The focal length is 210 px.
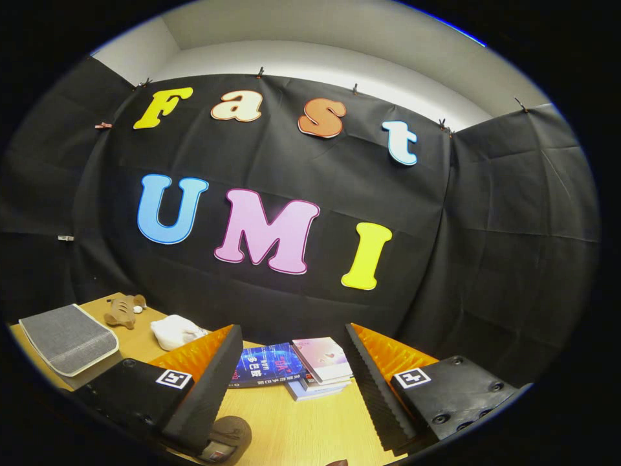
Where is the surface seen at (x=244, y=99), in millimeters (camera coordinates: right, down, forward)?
(-293, -726, 774)

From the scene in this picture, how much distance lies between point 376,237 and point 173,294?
0.91 m

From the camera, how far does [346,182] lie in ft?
2.72

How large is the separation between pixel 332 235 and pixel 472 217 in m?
0.67

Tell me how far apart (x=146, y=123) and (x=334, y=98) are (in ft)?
3.19

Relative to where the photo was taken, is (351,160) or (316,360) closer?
(316,360)

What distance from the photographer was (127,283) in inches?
28.59

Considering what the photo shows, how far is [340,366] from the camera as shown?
493mm

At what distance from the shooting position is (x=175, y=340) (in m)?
0.46

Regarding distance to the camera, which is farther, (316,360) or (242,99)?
(242,99)

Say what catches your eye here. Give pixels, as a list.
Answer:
- brown shoe [227,439]
- wooden table [298,427]
- storage box [68,338]

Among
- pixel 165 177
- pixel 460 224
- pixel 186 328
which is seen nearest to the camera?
pixel 186 328

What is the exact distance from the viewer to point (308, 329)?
809mm

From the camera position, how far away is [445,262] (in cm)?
84.9

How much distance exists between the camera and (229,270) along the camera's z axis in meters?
0.77

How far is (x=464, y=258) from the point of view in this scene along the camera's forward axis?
75.9 cm

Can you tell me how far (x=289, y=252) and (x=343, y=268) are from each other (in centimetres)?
22.7

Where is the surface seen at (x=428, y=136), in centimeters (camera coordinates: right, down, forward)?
(63.2, -58.7, 89.1)
